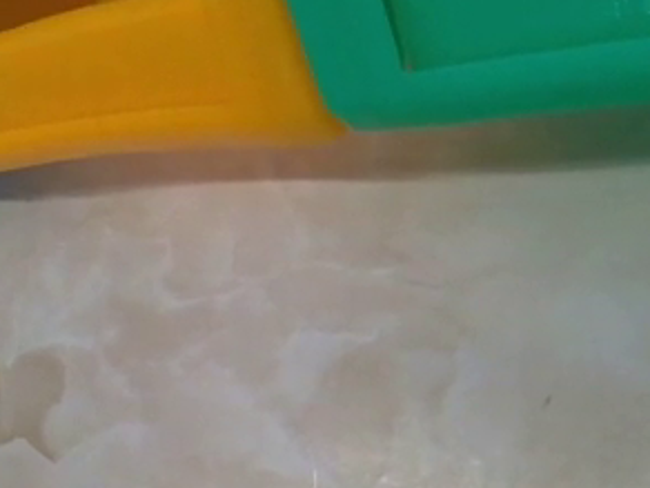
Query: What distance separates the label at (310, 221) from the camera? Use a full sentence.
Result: The camera can't see the label from here.
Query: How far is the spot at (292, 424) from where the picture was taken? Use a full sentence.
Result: The camera is separated from the spot at (292, 424) by 167 millimetres.
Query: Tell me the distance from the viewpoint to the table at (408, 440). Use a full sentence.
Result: The table at (408, 440) appears at a camera distance of 152 millimetres.
